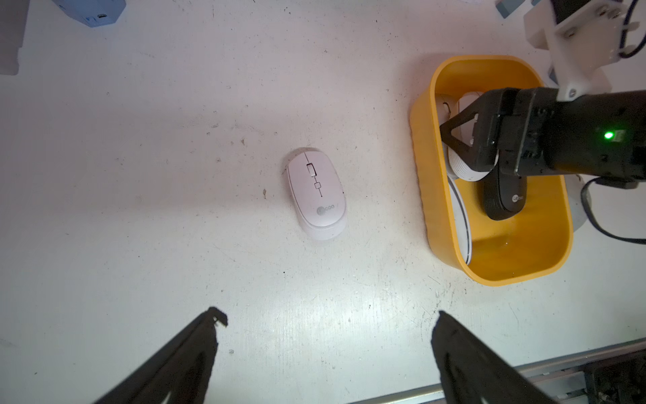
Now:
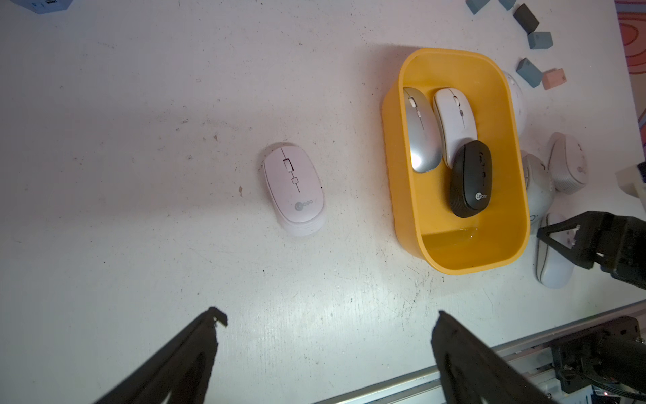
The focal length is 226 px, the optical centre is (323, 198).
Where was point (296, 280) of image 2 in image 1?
[315, 284]
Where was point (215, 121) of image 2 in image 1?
[243, 126]
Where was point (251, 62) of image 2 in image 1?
[278, 69]
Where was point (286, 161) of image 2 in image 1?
[309, 165]
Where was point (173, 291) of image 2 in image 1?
[199, 287]
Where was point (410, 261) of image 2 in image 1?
[431, 270]
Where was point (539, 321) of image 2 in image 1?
[570, 341]
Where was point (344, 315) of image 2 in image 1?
[361, 321]
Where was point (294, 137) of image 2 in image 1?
[318, 142]
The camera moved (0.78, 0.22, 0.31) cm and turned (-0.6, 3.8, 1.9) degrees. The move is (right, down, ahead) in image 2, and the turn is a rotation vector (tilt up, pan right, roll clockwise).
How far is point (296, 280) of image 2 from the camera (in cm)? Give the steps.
In image 1: (315, 284)
Lens distortion: small
Without the rotation = (315, 284) rotated by (0.6, -3.8, -1.9) degrees = (303, 282)
Disparity in x = 303 - 296 = 7 px, too small to triangulate
Estimated depth: about 26.7 cm
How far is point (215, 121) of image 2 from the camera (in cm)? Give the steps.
In image 1: (243, 126)
Lens distortion: small
Without the rotation = (243, 126) rotated by (0.6, -3.8, -1.9) degrees = (223, 124)
Disparity in x = 223 - 215 = 8 px, too small to triangulate
Estimated depth: about 26.0 cm
